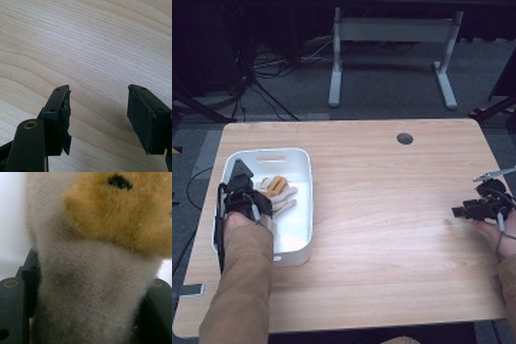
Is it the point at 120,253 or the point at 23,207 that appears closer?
the point at 120,253

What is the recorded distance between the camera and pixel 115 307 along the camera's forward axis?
0.219 ft

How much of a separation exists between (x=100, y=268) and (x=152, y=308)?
2.5 centimetres

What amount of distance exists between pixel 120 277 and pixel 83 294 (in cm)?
1.5

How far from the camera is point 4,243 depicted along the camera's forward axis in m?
0.114

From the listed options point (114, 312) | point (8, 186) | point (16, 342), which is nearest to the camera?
point (16, 342)

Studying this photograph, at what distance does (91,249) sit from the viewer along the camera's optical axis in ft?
0.215

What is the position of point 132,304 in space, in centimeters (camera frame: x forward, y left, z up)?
(6.9, -1.8, -1.8)

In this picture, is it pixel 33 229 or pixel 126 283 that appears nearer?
pixel 126 283

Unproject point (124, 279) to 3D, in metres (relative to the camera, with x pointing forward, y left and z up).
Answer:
(0.066, -0.014, -0.008)

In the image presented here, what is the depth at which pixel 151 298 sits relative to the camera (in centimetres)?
7.2

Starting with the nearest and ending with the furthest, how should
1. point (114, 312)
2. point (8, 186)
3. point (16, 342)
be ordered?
point (16, 342)
point (114, 312)
point (8, 186)

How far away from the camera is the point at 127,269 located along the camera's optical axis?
66 mm

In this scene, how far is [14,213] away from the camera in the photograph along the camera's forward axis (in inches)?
4.46

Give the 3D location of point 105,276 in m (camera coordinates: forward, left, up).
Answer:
(0.065, -0.007, -0.007)

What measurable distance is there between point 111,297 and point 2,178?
10.2 cm

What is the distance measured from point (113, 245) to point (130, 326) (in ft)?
0.109

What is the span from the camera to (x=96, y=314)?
6.6 cm

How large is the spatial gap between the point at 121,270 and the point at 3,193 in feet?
0.308

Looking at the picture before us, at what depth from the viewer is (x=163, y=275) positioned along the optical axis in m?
0.174

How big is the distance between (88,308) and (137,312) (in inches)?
0.83

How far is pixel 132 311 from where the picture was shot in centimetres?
7.0
